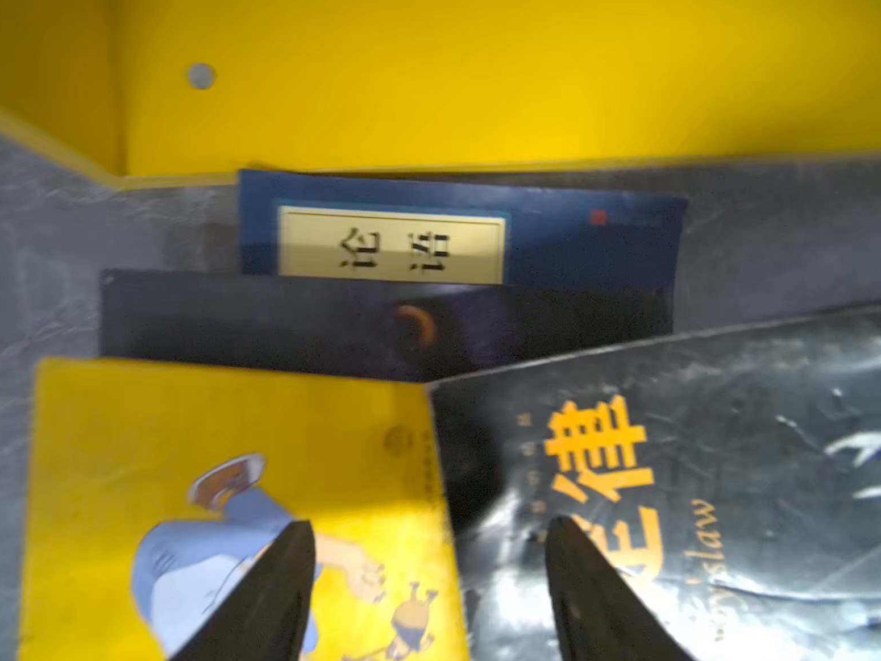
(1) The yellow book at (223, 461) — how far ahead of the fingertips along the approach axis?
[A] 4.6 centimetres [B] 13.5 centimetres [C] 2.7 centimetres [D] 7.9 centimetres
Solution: C
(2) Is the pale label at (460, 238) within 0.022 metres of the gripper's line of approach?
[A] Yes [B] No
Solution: B
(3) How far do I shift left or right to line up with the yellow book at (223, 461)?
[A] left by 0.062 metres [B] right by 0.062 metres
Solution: A
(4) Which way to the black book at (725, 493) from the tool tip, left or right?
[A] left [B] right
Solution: B
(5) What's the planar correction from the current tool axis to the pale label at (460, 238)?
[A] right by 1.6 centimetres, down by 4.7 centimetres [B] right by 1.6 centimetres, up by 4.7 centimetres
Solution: B
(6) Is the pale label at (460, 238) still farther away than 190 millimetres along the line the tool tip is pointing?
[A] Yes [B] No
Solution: B
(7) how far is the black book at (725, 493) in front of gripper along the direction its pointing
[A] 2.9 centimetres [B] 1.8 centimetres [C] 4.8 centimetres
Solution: A
